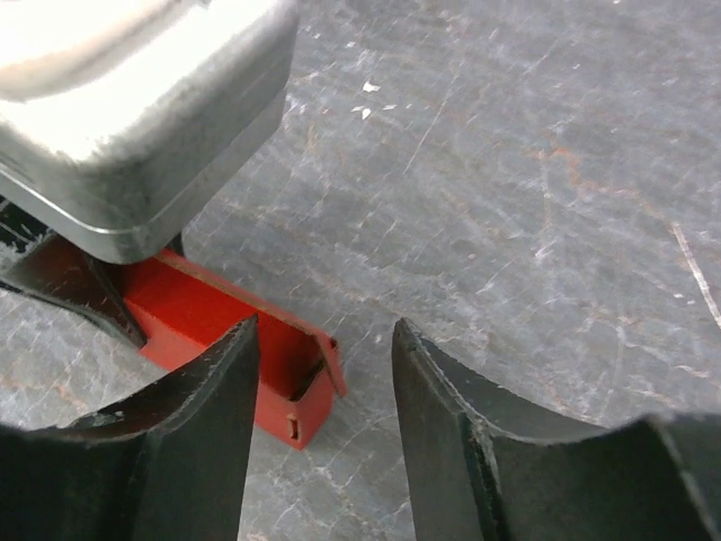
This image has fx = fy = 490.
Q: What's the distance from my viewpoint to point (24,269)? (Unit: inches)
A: 4.0 in.
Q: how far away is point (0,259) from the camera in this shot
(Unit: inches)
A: 3.5 in.
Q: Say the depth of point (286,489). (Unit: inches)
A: 8.4 in.
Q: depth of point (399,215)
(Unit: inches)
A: 11.4 in.
